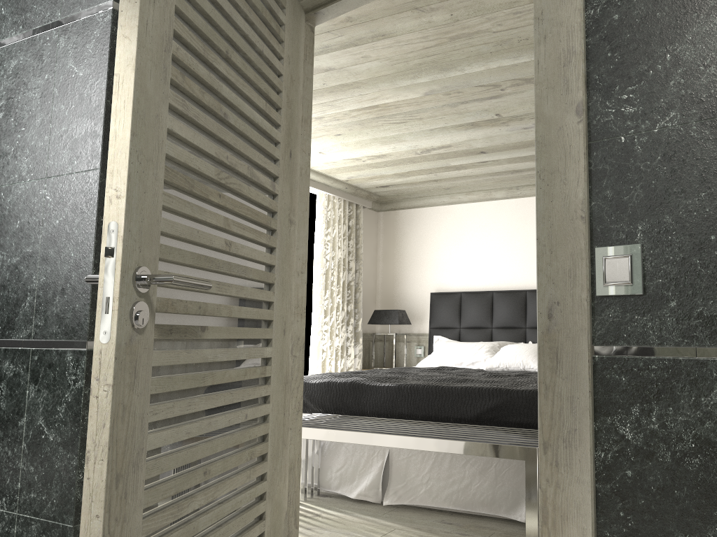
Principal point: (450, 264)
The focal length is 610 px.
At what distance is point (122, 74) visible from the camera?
1405mm

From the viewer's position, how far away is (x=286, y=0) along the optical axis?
2.33m

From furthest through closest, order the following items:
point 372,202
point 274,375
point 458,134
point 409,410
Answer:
point 372,202 → point 458,134 → point 409,410 → point 274,375

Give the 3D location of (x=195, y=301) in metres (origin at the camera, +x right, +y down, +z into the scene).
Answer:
(-0.71, 0.10, 1.70)

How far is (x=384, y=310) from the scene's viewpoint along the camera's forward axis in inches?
282

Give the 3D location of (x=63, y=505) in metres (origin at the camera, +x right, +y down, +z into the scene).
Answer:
(-1.18, 0.74, 1.86)

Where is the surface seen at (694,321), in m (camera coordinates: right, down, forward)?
(0.58, 0.14, 1.46)

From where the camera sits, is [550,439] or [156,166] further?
[550,439]

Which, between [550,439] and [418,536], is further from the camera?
[418,536]

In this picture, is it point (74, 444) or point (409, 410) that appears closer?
point (74, 444)

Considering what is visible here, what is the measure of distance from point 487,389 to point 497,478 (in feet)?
1.74

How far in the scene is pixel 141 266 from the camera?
4.63ft

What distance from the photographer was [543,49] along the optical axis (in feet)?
5.80

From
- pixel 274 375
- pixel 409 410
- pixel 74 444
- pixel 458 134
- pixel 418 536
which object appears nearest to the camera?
pixel 74 444

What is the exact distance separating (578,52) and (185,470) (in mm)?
1566

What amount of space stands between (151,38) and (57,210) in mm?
899

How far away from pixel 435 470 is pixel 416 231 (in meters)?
4.08

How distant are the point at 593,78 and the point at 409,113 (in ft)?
10.3

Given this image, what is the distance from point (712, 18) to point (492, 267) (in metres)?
5.60

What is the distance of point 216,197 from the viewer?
1.78 metres

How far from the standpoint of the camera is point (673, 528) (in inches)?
56.8

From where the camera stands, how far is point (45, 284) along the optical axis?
2.02 meters

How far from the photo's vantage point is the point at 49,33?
2178mm
